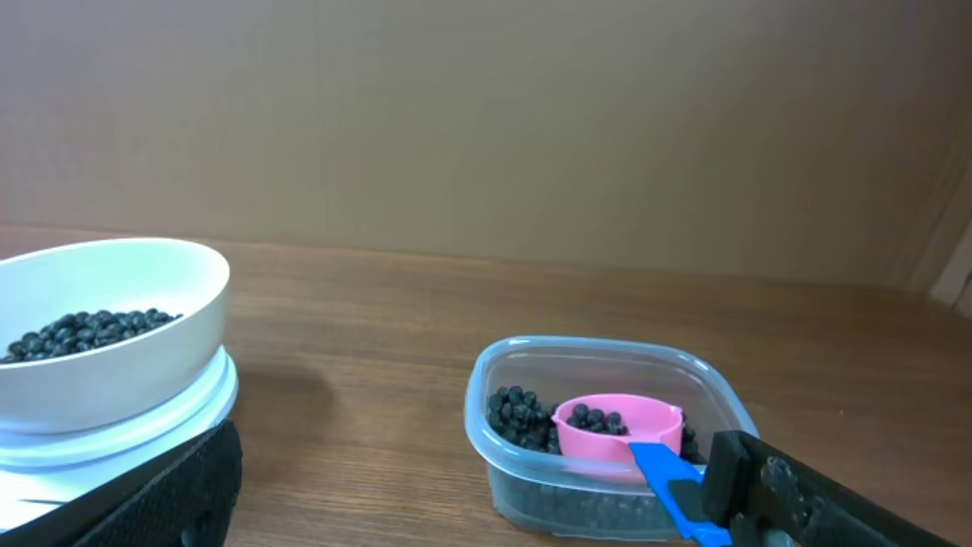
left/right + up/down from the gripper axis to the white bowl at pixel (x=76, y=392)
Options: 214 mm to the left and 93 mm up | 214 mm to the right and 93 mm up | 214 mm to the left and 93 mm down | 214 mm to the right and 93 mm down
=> 214 mm to the left and 93 mm down
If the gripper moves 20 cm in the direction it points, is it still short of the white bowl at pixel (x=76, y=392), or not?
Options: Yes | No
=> No
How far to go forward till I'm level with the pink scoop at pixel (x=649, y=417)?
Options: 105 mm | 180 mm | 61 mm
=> 180 mm
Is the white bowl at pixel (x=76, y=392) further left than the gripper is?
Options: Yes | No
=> Yes
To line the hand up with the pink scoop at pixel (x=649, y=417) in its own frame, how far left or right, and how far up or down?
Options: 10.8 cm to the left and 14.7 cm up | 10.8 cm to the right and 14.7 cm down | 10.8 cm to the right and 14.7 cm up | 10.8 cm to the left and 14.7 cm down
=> 10.8 cm to the right and 14.7 cm down
